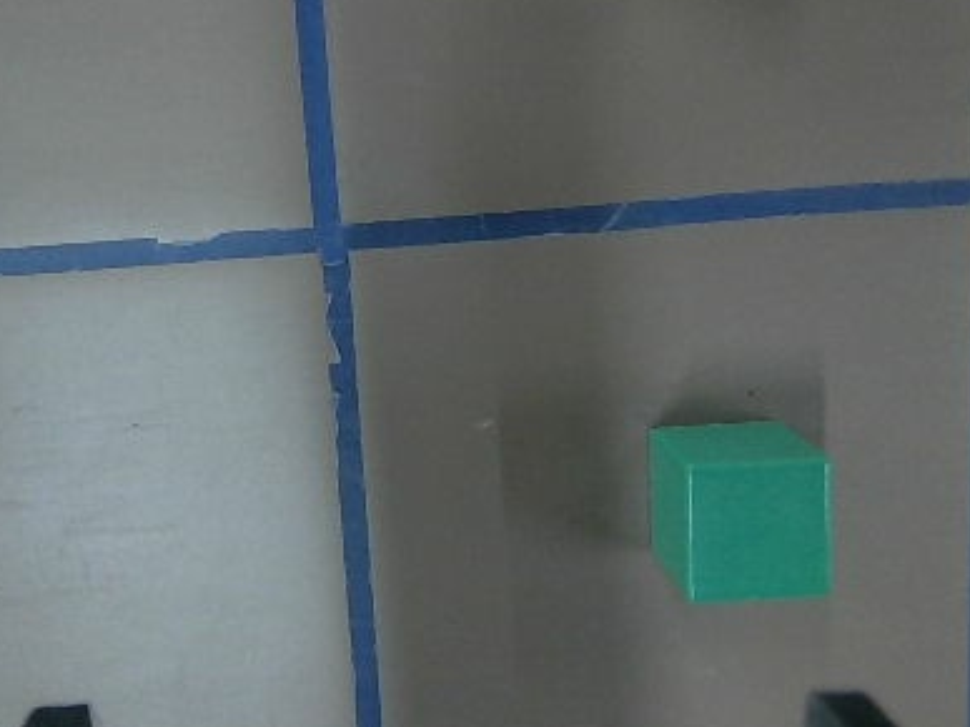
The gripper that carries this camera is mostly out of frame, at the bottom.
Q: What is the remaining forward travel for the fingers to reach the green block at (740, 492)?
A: Approx. 225 millimeters.
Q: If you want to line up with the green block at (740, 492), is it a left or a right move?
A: Right, that's it.
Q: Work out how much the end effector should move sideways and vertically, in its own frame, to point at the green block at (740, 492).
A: The gripper should go 116 millimeters to the right and 30 millimeters down.
